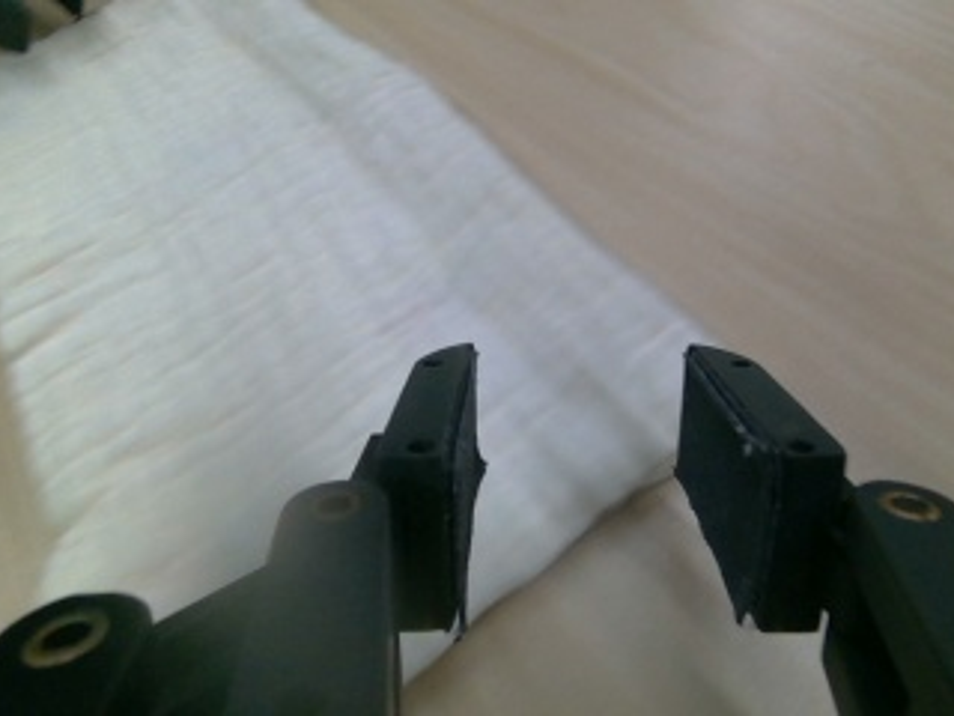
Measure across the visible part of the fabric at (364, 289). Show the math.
Real span: about 16.2 cm
Edges: (9, 382), (580, 233)
Apparent span = sqrt((580 - 9)^2 + (382 - 233)^2) = 590 px
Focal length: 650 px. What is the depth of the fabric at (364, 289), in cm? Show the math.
Depth = focal length * real span / apparent span = 650 * 16.2 / 590 = 17.8 cm
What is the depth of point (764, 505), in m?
0.07
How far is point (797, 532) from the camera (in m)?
0.07
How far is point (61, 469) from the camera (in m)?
0.16
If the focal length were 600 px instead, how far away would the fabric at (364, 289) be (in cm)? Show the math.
Depth = focal length * real span / apparent span = 600 * 16.2 / 590 = 16.5 cm
